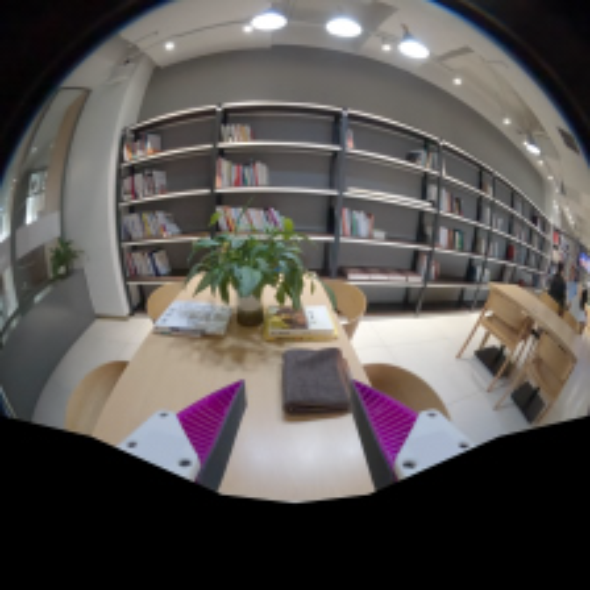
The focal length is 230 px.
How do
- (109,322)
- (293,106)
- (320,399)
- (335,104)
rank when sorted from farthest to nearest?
1. (109,322)
2. (335,104)
3. (293,106)
4. (320,399)

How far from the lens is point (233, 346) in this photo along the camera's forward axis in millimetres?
659

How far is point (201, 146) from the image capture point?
1.508 m

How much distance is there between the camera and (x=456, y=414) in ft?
3.687

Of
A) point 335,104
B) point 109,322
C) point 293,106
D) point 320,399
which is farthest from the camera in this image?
point 109,322

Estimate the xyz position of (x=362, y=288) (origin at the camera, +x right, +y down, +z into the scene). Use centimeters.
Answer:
(75.4, -6.7, 253.9)

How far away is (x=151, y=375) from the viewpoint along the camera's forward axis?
50.4cm

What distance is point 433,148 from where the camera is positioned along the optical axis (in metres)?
1.789

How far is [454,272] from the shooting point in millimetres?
2574

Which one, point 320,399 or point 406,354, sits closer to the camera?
point 320,399

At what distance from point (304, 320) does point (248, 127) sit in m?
1.802

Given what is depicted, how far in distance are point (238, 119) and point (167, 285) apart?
5.617ft

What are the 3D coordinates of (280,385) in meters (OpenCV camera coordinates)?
(-0.036, 0.222, 0.529)

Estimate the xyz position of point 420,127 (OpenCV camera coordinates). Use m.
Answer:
(1.384, -1.850, 1.737)

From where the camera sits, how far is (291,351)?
0.575 metres

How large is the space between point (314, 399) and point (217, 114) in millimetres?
2119

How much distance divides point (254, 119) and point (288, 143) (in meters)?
0.541

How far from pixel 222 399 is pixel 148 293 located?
2.807m

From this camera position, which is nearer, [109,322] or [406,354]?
[406,354]

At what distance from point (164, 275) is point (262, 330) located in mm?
1834

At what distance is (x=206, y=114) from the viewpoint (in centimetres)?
150.3

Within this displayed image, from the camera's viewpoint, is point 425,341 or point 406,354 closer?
point 406,354

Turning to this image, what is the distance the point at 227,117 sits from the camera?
5.311 ft
